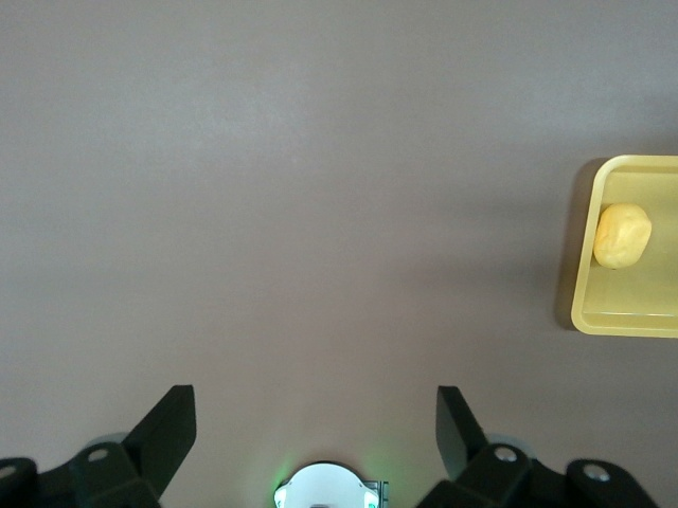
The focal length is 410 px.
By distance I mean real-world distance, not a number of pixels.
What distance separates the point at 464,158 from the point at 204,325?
0.482 m

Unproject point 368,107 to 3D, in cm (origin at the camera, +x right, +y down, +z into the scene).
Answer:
(3.6, -21.2, 57.5)

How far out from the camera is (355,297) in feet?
2.109

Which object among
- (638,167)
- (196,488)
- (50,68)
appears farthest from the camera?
(196,488)

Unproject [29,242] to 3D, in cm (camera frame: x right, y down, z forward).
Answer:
(-51.0, -2.5, 66.3)

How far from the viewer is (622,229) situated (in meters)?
0.545

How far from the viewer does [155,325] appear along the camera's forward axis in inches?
26.83

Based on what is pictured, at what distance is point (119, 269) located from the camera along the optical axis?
66.2 cm

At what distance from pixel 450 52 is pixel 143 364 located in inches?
27.08

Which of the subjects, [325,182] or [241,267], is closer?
[325,182]

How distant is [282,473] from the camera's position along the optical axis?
0.733 metres

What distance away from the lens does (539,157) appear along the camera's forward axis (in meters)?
0.575

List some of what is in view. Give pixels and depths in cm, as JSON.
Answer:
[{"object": "tray", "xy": [635, 313], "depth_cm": 61.5}, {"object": "potato", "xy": [622, 234], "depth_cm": 54.5}]

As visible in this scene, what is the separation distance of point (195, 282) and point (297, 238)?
18.3 cm

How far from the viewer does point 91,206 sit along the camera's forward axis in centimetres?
64.0

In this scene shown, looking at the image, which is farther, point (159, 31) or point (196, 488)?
point (196, 488)

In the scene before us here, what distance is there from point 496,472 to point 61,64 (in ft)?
2.438

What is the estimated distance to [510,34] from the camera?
54.0 centimetres
